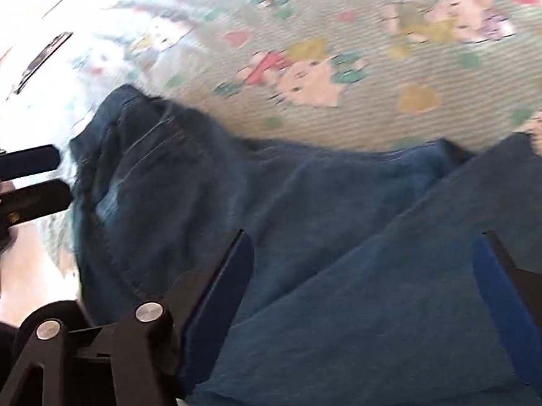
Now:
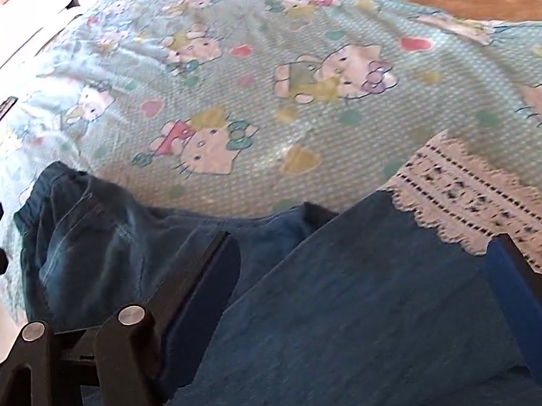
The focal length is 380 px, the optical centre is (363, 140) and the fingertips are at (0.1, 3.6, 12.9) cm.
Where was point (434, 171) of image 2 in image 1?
out of view
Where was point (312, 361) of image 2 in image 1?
[459, 313]
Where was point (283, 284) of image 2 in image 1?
[422, 226]
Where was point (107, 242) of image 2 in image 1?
[190, 173]
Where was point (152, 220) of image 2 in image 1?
[245, 151]
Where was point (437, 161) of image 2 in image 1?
out of view
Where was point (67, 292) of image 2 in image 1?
[135, 229]
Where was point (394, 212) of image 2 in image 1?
[532, 156]
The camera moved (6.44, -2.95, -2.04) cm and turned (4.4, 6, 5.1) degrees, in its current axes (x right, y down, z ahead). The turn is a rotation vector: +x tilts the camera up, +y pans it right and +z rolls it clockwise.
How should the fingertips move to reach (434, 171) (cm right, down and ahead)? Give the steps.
Same point in image 1: out of view, so can't triangulate
Depth by eye ≈ 27.2 cm
Right of the camera = (x − centre x) × depth ÷ focal length = (434 − 363) × 27.2 ÷ 380 = 5.1 cm
Down from the camera = (y − centre y) × depth ÷ focal length = (171 − 140) × 27.2 ÷ 380 = 2.2 cm
From the fingertips = (right, down, depth) − fingertips = (5.1, 2.2, 27.2) − (0.1, 3.6, 12.9) = (5.0, -1.4, 14.3) cm
Would the fingertips close on that exact spot? no
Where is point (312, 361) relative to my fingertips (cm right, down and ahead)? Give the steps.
Same point in image 1: (459, 313)
Lens distortion: too large to triangulate
Depth by eye ≈ 19.2 cm
Right of the camera ≈ -3.0 cm
Down from the camera ≈ 12.8 cm
From the fingertips = (right, down, depth) − fingertips = (-3.0, 12.8, 19.2) − (0.1, 3.6, 12.9) = (-3.1, 9.2, 6.3) cm
Would the fingertips close on that exact spot? no
